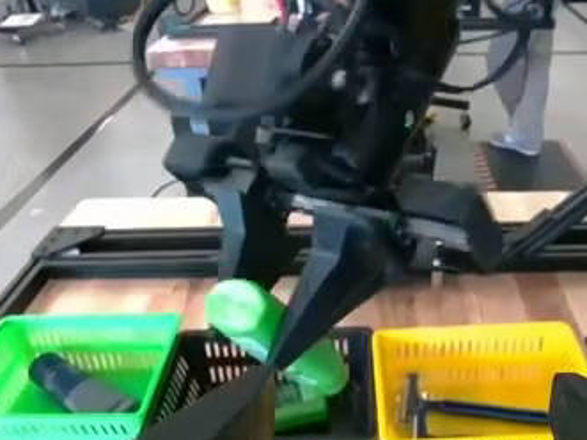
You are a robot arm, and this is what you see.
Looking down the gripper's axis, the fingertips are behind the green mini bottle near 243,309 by 0.143 metres.
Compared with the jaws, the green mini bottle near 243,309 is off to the left.
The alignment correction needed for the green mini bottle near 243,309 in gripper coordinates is 0.064 metres left and 0.033 metres down.
